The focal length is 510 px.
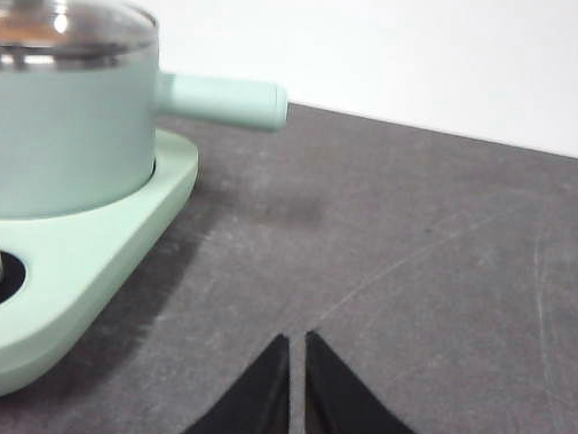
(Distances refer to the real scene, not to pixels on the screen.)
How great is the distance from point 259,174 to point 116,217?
0.735ft

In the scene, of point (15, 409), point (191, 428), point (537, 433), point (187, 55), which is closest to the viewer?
point (191, 428)

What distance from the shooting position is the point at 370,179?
53.8 cm

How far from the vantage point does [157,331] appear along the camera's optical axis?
301 millimetres

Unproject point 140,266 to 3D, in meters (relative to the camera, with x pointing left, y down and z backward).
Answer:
(0.101, 0.033, -0.351)

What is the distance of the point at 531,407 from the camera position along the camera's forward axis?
29.4 centimetres

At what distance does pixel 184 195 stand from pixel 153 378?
14.1 cm

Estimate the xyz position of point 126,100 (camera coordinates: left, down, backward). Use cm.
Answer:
(9.0, -6.5, -29.1)

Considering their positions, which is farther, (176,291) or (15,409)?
(176,291)

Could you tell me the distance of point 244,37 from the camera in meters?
0.698

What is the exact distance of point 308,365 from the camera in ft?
0.338

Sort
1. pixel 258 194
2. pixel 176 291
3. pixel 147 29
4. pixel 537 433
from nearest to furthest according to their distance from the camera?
pixel 537 433, pixel 147 29, pixel 176 291, pixel 258 194

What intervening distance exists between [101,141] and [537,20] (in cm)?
57.3

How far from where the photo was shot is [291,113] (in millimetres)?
678

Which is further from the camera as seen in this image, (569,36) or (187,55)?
(187,55)

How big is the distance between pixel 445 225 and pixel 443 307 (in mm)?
130

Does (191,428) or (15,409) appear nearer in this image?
(191,428)

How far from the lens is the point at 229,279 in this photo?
13.94 inches

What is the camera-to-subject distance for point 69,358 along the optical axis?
0.274 metres

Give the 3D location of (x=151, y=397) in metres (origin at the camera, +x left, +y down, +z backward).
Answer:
(0.069, 0.092, -0.261)

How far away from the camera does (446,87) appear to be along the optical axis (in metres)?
0.688

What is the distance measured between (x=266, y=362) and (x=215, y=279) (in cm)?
25.2

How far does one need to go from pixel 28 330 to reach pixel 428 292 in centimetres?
26.5
